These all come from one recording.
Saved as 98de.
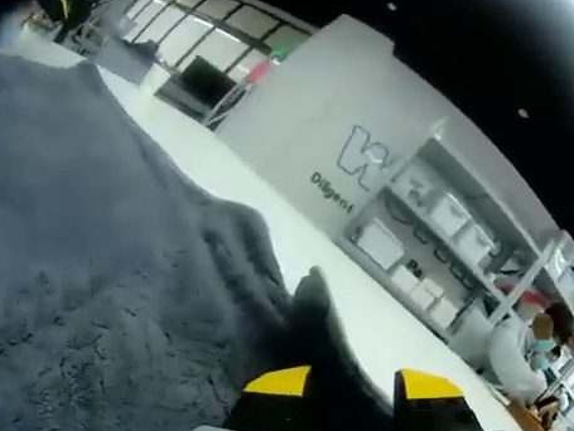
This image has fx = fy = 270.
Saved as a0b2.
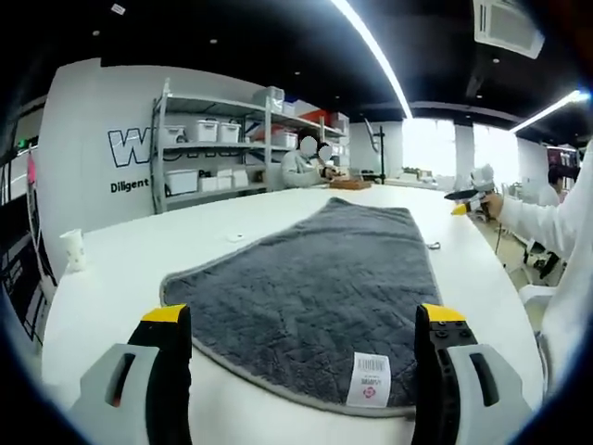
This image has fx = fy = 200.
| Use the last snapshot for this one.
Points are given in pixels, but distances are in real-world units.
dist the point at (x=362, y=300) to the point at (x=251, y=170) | 3.2 m. |
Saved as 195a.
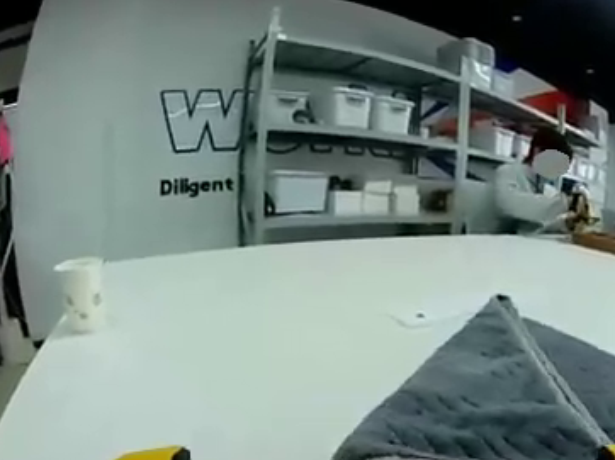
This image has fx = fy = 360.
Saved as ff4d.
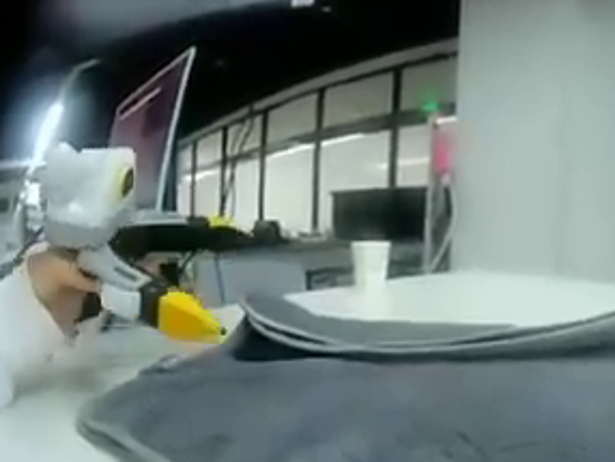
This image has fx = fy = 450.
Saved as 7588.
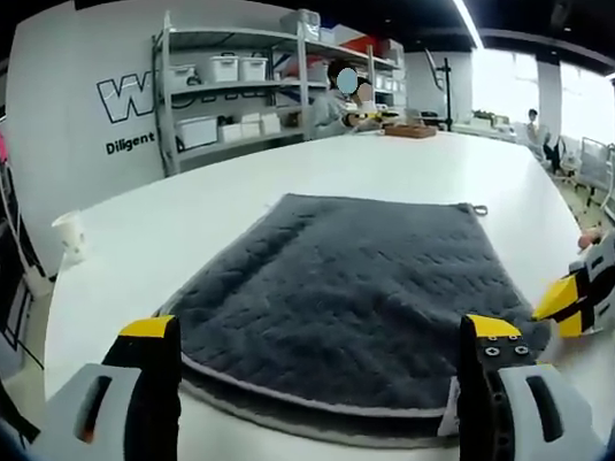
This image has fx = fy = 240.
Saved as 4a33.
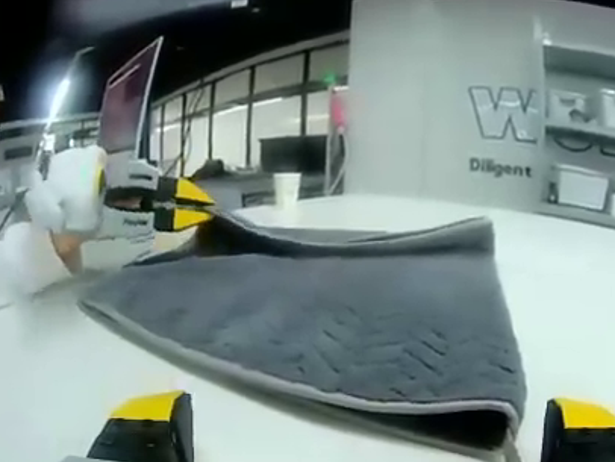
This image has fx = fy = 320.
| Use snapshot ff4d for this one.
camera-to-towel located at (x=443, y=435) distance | 0.2 m. |
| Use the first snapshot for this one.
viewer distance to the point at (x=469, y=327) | 1.1 m. |
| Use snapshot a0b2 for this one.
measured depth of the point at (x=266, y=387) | 0.1 m. |
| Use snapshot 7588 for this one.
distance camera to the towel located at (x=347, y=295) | 0.2 m. |
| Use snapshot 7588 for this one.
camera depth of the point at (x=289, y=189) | 0.6 m. |
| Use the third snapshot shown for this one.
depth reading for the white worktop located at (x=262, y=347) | 0.4 m. |
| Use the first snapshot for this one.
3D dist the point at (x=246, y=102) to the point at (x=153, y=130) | 2.5 m. |
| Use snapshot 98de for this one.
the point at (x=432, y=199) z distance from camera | 1.9 m. |
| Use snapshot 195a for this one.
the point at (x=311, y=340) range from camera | 0.4 m. |
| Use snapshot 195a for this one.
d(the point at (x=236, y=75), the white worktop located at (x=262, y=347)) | 2.5 m. |
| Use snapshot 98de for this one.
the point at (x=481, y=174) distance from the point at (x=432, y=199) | 1.0 m. |
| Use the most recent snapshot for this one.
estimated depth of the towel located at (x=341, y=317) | 0.2 m. |
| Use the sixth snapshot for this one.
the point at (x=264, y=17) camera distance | 3.2 m. |
